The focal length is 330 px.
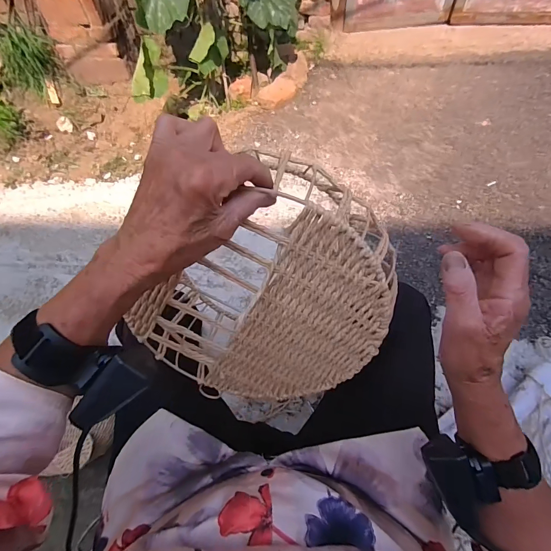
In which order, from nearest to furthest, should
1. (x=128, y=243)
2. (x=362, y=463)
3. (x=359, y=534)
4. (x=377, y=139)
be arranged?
(x=128, y=243) < (x=359, y=534) < (x=362, y=463) < (x=377, y=139)

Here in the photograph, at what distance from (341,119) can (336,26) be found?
0.906 metres

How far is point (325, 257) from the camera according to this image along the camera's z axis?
0.969 ft

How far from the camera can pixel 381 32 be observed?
7.130 ft

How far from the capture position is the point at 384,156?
1.476m

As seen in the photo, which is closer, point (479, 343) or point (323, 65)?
point (479, 343)

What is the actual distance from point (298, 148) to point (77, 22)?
1345mm

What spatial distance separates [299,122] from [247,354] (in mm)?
1516

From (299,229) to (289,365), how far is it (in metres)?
0.178

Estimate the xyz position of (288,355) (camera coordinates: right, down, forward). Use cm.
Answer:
(1.5, 9.2, 37.7)

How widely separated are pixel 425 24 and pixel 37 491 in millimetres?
2884

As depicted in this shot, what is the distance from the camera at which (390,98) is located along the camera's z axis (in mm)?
1739

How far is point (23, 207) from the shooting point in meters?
1.358

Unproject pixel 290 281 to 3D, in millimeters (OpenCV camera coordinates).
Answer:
(14, 5, 317)

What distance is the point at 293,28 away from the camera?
1.538 m

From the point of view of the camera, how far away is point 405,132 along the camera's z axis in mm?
1557

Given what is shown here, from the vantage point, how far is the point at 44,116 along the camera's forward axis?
182.1 centimetres

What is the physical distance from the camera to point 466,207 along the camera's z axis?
1286 millimetres

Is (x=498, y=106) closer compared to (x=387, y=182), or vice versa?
(x=387, y=182)

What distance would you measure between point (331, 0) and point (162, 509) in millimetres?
2510

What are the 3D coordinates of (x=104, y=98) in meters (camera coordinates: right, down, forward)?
(-0.966, -1.001, 1.865)

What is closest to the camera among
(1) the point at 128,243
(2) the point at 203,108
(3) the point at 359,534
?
(1) the point at 128,243

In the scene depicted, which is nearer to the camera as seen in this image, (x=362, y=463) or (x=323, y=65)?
(x=362, y=463)
